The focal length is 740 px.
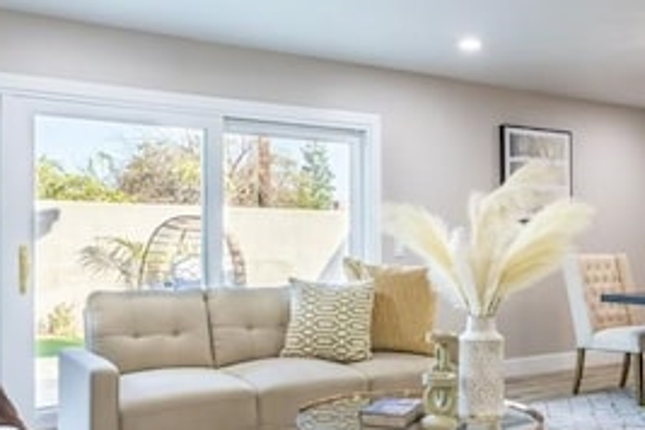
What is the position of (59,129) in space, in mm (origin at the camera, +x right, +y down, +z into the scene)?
(-1431, -461, 4273)

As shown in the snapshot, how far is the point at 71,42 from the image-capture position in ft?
13.8

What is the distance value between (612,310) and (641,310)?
110 cm

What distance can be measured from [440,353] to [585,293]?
2.73 meters

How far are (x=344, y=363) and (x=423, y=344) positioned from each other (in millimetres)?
524

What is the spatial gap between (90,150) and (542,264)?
2981mm

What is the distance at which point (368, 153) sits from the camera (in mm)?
5096

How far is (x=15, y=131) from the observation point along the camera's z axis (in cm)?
406

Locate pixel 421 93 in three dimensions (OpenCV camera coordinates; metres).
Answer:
(0.73, -0.87, 5.33)

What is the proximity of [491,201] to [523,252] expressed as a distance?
0.18m

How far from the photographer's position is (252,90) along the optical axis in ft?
15.4

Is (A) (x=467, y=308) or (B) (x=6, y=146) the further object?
(B) (x=6, y=146)

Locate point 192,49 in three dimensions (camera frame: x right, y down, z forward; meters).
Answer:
(-0.75, -0.97, 4.54)

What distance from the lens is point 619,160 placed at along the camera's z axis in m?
6.27

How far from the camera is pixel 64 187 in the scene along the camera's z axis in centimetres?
427

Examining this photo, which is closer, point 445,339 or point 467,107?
point 445,339

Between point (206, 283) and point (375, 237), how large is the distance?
1.20 meters

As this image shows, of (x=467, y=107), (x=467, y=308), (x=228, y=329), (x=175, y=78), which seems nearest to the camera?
(x=467, y=308)

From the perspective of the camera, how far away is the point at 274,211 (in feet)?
16.0

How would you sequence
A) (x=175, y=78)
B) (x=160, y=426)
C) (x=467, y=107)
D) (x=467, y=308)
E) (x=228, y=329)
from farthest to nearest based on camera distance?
(x=467, y=107) > (x=175, y=78) > (x=228, y=329) > (x=160, y=426) > (x=467, y=308)

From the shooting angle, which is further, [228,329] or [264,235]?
[264,235]

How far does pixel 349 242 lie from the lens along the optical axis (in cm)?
518

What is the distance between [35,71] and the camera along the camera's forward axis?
4.11 meters
